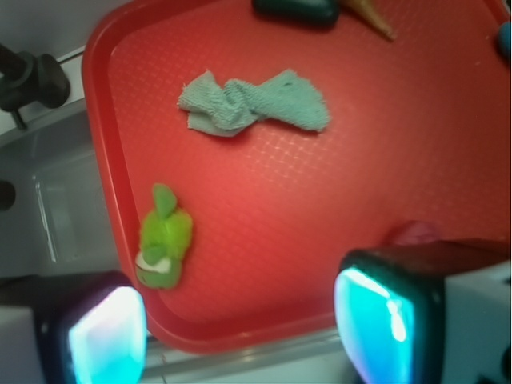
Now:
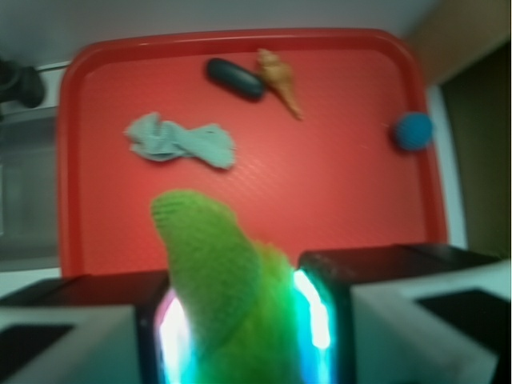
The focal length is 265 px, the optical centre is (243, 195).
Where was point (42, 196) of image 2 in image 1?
[91, 207]
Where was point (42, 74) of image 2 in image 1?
[63, 65]
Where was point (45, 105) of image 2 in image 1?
[72, 99]
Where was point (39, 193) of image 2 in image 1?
[87, 204]
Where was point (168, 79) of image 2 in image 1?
[210, 30]
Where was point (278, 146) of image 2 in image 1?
[372, 80]
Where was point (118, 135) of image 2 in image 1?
[165, 113]
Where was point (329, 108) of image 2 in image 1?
[423, 20]
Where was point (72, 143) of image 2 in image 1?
[113, 135]
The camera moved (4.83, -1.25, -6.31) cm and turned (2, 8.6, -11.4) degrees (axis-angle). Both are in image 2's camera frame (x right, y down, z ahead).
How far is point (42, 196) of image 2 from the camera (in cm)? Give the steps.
Same point in image 1: (91, 207)
Lens distortion: too large to triangulate
Depth ≈ 26.9 cm
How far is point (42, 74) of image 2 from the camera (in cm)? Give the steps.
Same point in image 1: (63, 65)
Lens distortion: too large to triangulate
Depth ≈ 27.5 cm
